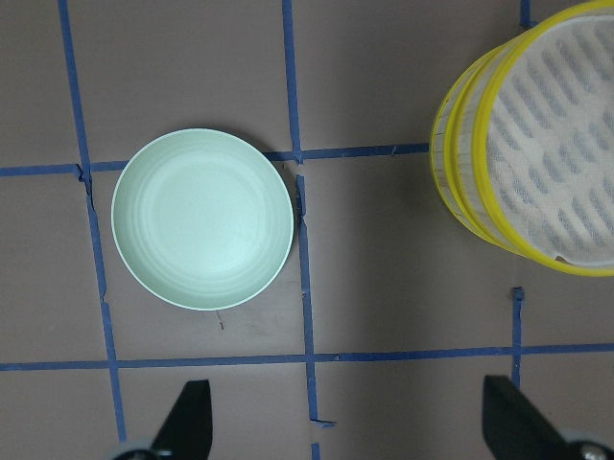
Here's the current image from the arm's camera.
### With the gripper opened to 9 centimeters, will the plate at (203, 218) fit between the fingers? (Y/N)
N

